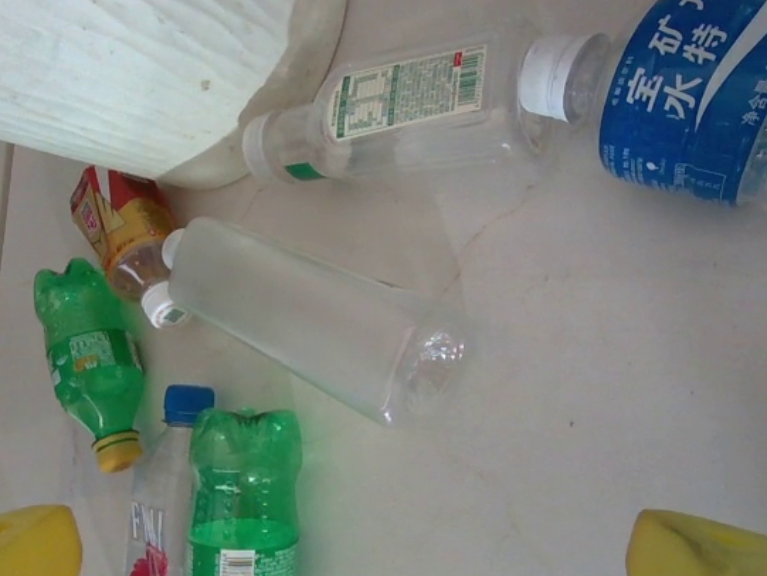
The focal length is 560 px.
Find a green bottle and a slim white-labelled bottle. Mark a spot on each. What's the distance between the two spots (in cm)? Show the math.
Green bottle: pixel (94, 365), depth ≈ 38.7 cm
Slim white-labelled bottle: pixel (392, 109), depth ≈ 23.6 cm
Offset in the image plane ≈ 22.7 cm
Depth offset = 38.7 - 23.6 = 15.1 cm
Straight-line distance = √(offset in the image plane² + depth offset²) = √(22.7² + 15.1²) = 27.3 cm
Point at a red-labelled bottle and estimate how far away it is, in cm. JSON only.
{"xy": [158, 549], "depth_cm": 31.6}
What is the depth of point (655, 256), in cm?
22.4
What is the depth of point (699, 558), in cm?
7.7
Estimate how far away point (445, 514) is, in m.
0.269
